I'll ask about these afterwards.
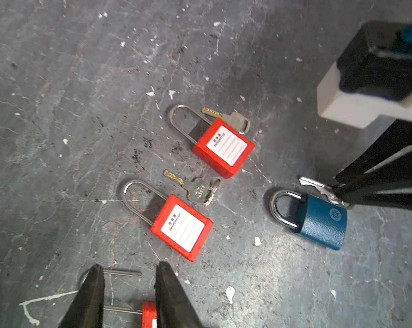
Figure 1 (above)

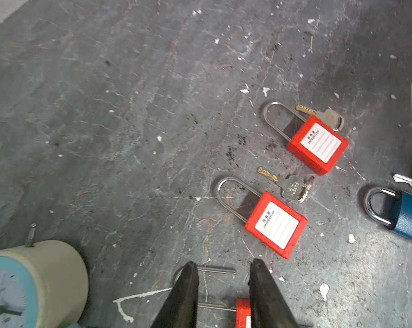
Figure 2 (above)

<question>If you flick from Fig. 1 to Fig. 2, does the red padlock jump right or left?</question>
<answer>Right.</answer>
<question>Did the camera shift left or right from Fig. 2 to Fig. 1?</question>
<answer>Right.</answer>
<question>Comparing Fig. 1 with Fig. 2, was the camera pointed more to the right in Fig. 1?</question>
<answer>Yes.</answer>
